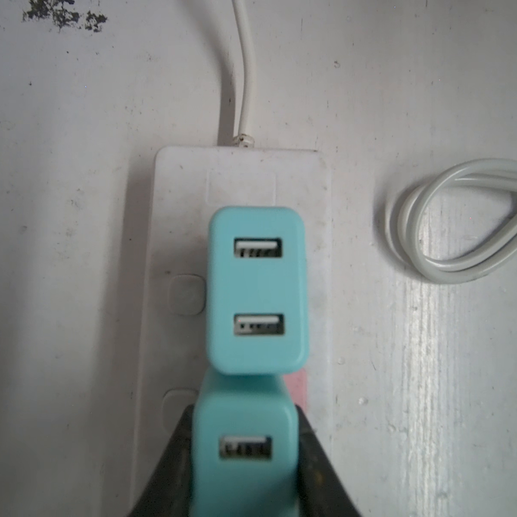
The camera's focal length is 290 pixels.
Input: Does the power strip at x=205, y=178 fail to be nearer the camera than the blue socket block at x=256, y=277?
Output: Yes
Input: To get the power strip sharp after focusing on the teal plug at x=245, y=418, would the focus have to move farther out?
Output: Yes
